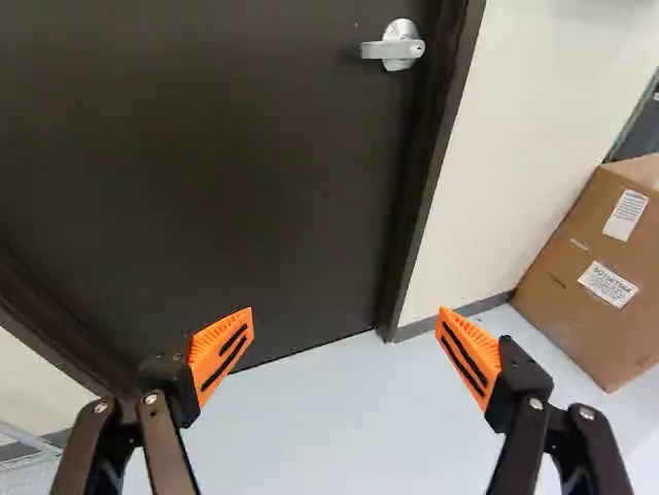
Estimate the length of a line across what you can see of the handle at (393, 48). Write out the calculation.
True size ~ 7.8 cm
Opposite edges: (383, 34), (407, 68)
Size in pixels = sqrt((407 - 383)**2 + (68 - 34)**2) = 42 px
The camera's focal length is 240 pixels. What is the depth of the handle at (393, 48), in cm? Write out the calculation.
Depth = focal length * true size / size in pixels = 240 * 7.8 / 42 = 44.6 cm
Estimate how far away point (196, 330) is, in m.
0.72
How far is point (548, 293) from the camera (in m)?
1.04
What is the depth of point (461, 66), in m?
0.46
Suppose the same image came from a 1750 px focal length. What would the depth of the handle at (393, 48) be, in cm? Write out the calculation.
Depth = focal length * true size / size in pixels = 1750 * 7.8 / 42 = 325.0 cm
